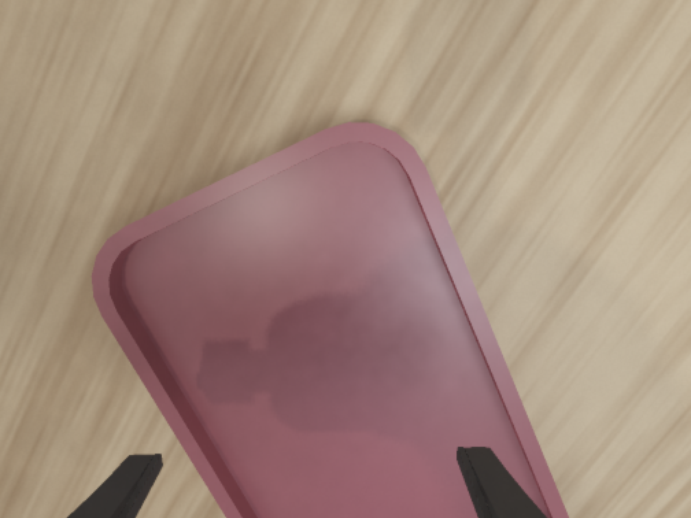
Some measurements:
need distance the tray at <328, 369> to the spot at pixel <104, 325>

The Euclidean distance from the tray at <328, 369> to the spot at pixel <104, 325> measures 3.2 inches.

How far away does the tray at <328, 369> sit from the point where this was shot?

The distance between the lens and the tray at <328, 369> is 6.6 inches.

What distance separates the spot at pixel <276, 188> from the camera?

The spot at pixel <276, 188> lies at roughly 6.1 inches from the camera.

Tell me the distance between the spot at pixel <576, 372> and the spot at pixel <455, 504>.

The spot at pixel <576, 372> and the spot at pixel <455, 504> are 2.7 inches apart.

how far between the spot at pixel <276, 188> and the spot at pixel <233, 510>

The vector from the spot at pixel <276, 188> to the spot at pixel <233, 510> has a length of 4.6 inches.

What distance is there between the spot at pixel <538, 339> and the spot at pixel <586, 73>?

The distance from the spot at pixel <538, 339> to the spot at pixel <586, 73> is 3.4 inches.

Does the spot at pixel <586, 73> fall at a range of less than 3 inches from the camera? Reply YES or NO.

NO

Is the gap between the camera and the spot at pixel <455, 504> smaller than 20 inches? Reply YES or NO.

YES

